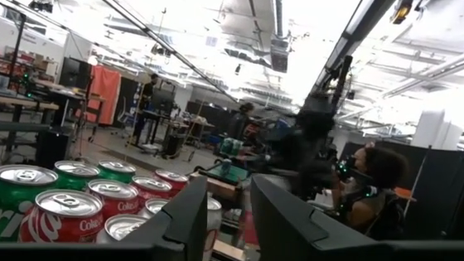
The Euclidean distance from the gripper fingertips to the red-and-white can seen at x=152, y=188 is 246 millimeters.
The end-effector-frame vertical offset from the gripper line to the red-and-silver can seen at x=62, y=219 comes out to 74 millimeters down.
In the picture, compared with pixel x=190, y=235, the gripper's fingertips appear higher.
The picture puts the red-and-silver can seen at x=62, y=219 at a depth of 210 millimeters.
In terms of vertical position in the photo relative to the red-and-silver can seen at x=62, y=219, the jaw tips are further up.
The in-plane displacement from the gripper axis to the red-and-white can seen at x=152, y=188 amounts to 79 millimeters left and 115 millimeters down.
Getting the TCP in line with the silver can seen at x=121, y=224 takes 81 millimeters left and 83 millimeters down.
